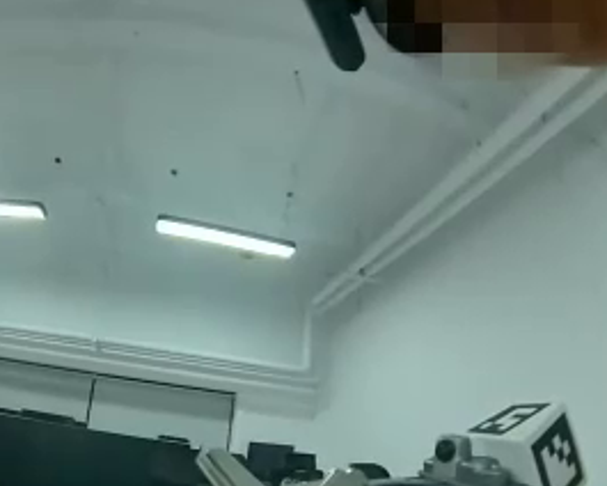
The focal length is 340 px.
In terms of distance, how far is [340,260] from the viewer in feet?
13.657

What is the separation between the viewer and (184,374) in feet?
10.999

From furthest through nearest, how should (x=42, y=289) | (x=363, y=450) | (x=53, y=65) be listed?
(x=42, y=289) → (x=363, y=450) → (x=53, y=65)

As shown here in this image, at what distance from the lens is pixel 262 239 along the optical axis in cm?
292.9

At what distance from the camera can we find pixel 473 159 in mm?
2222

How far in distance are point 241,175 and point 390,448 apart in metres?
2.676

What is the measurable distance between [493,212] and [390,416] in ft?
5.913

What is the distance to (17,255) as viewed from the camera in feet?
11.078

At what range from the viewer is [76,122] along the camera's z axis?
2509 mm

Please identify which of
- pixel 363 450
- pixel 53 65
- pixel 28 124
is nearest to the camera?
pixel 53 65

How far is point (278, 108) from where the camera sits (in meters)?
2.644

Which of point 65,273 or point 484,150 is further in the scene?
point 65,273

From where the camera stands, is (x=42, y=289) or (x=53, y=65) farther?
(x=42, y=289)

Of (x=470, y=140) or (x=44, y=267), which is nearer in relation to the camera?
(x=470, y=140)

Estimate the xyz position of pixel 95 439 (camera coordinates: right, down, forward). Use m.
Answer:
(-0.475, 0.437, 0.610)

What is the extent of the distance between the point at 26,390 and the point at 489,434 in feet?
14.671

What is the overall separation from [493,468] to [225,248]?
4.081 m

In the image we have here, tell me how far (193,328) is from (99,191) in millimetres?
1837

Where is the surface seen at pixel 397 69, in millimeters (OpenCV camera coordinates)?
(631, -1133, 2383)

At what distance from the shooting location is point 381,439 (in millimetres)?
2792

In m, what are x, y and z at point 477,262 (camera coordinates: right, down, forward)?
(1.272, 0.087, 2.611)

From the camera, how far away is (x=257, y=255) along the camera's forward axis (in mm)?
4089

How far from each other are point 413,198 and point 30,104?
10.779ft
